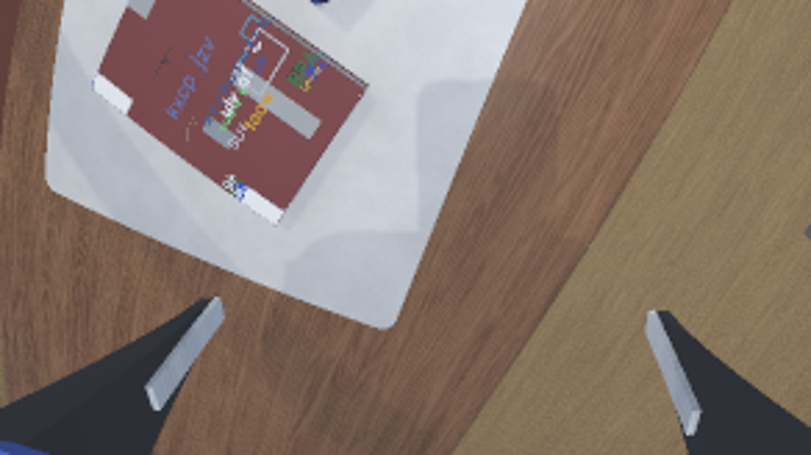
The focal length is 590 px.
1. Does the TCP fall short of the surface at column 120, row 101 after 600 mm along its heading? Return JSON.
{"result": false}
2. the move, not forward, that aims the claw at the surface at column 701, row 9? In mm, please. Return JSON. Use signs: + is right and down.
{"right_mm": 152, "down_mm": -46}
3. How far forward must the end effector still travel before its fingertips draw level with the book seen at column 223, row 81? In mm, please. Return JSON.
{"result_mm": 290}
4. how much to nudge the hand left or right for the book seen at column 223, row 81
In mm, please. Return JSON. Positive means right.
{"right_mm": -174}
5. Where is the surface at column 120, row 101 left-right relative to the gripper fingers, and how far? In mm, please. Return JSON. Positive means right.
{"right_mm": -266}
